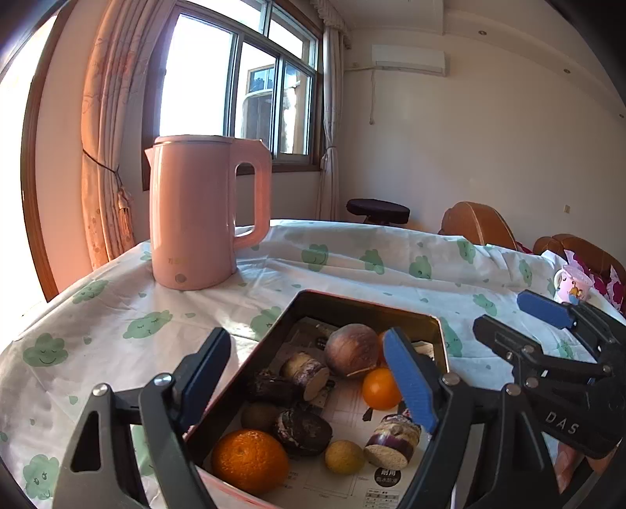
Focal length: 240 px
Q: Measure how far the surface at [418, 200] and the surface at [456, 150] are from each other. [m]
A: roughly 0.703 m
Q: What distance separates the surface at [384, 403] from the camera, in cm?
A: roughly 15.0 cm
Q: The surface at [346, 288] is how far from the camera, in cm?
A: roughly 32.7 cm
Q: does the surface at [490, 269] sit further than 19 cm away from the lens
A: yes
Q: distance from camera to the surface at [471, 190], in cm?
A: roughly 190.7 cm
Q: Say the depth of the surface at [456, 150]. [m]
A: roughly 1.839 m
